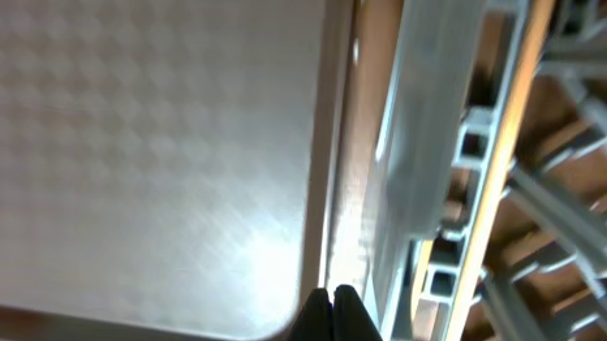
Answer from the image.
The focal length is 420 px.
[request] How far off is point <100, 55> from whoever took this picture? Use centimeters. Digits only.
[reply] 21.0
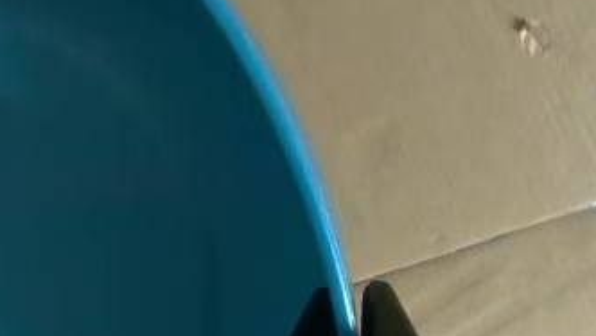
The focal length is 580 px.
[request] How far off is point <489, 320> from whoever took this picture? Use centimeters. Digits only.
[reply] 38.2
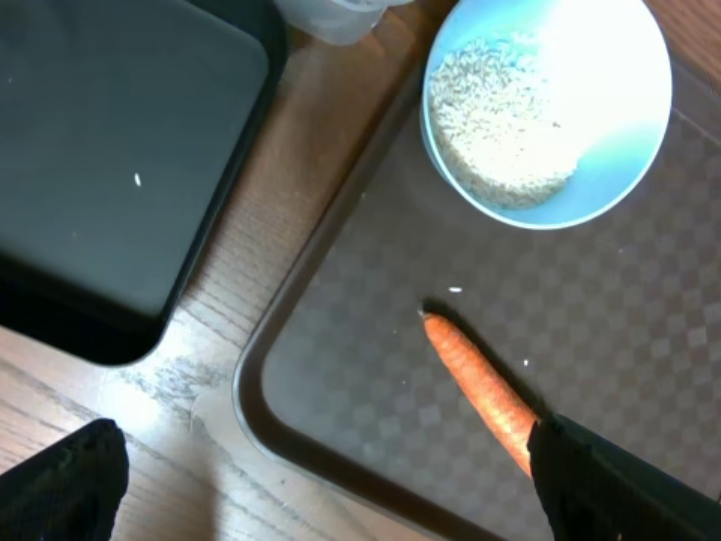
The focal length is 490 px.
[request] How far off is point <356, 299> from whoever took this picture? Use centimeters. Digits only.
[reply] 27.6
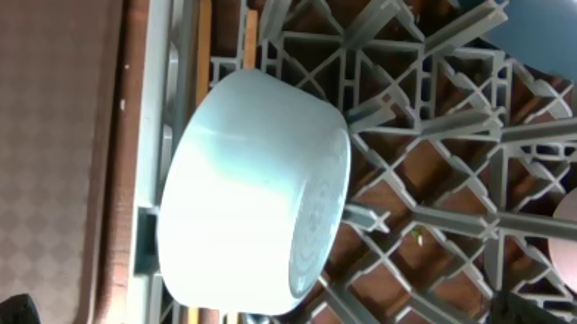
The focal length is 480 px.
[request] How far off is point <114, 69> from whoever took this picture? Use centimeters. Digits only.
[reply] 29.8
